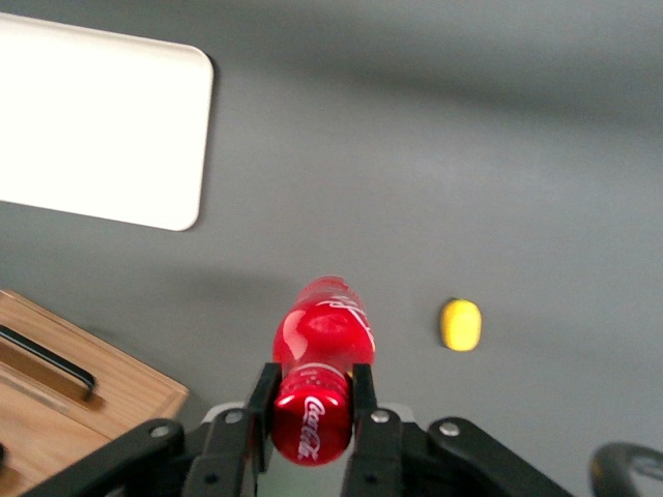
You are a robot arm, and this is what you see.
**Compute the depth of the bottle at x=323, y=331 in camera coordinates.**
17.6 centimeters

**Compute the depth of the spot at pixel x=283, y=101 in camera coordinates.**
57.8 centimeters

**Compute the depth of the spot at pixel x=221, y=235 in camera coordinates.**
61.4 centimeters

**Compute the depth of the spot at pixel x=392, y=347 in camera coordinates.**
63.8 centimeters

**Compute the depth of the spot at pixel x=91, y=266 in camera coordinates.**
62.7 centimeters

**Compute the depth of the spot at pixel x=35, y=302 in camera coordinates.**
63.8 centimeters

